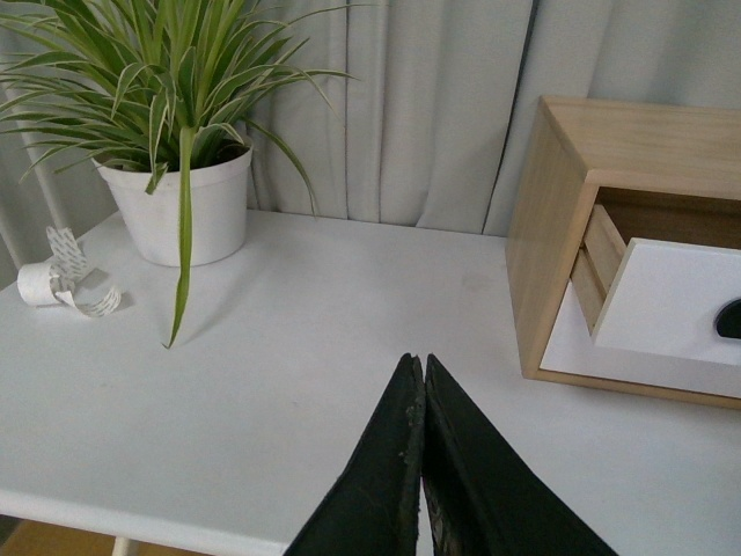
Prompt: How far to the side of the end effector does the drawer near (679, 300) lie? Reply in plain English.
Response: The side-to-side move that centers the gripper on the drawer near (679, 300) is 6.9 inches right.

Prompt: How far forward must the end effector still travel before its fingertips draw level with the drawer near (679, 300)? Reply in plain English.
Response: The approach depth from the fingertips to the drawer near (679, 300) is about 6.0 inches.

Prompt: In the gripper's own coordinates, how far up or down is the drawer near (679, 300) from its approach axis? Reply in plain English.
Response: The TCP, moving up or down in the gripper's frame to center on the drawer near (679, 300), needs to go 3.1 inches down.

